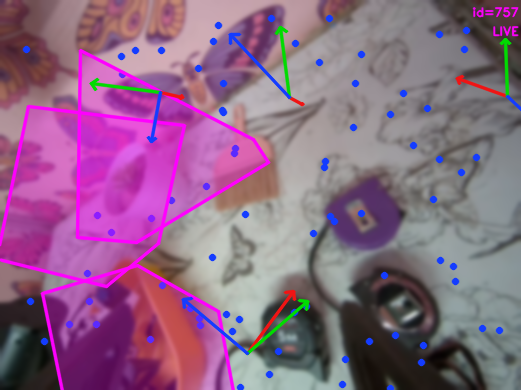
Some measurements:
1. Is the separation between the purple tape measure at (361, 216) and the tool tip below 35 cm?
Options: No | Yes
Yes
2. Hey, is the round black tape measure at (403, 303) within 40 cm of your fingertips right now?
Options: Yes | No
Yes
